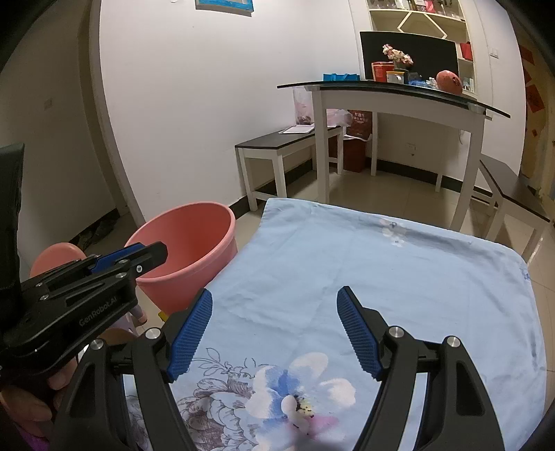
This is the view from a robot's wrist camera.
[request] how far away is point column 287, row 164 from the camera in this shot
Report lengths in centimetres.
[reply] 162.1 cm
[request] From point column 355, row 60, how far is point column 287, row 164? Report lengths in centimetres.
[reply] 115.1 cm
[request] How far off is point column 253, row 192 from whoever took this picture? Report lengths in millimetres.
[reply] 1317 mm
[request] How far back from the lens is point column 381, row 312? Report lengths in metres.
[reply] 0.218 m
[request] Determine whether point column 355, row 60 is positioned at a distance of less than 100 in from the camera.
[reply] yes
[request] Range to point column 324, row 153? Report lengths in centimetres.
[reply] 80.2 cm
